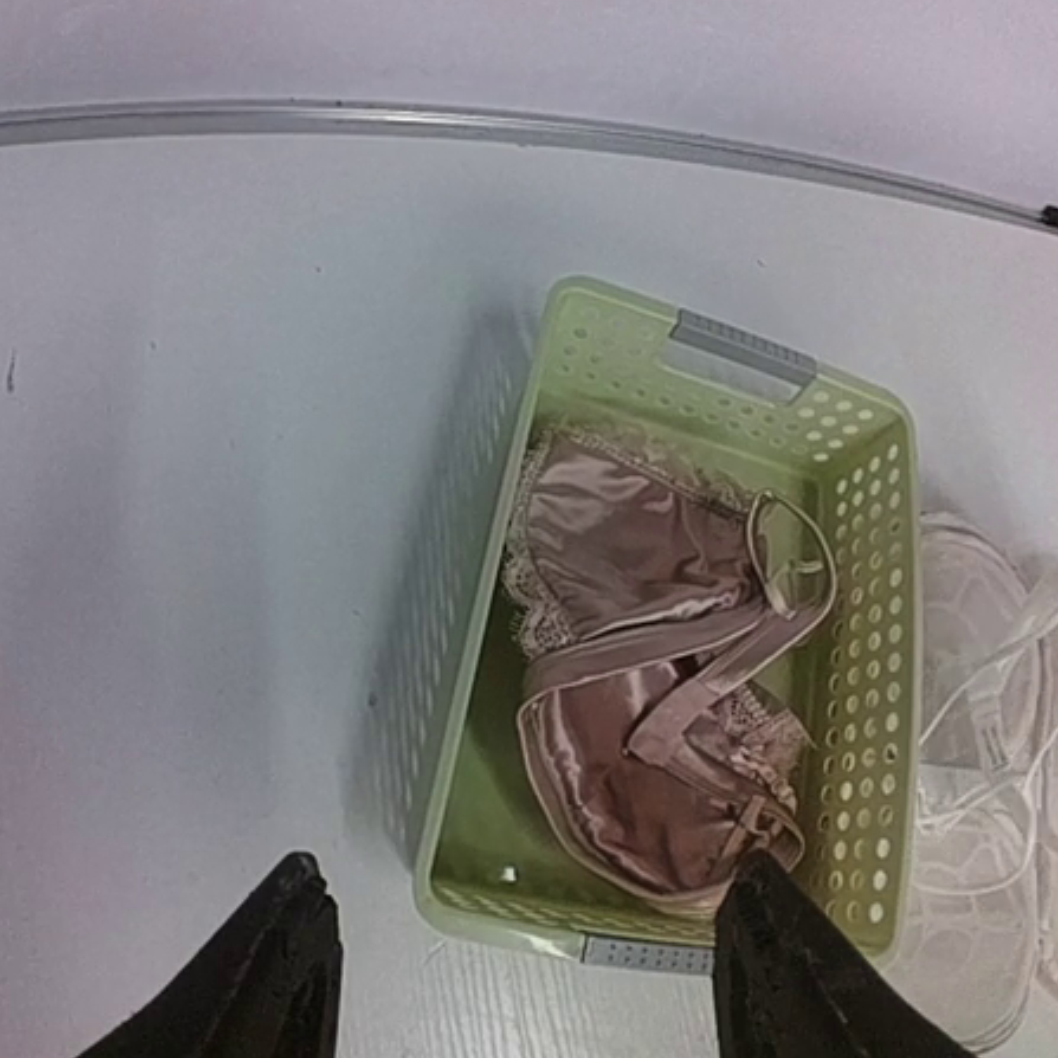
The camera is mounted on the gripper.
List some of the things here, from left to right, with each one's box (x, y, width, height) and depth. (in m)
- green plastic basket: [417, 279, 504, 694]; 0.329 m
- pink satin fabric bag: [504, 428, 332, 488]; 0.352 m

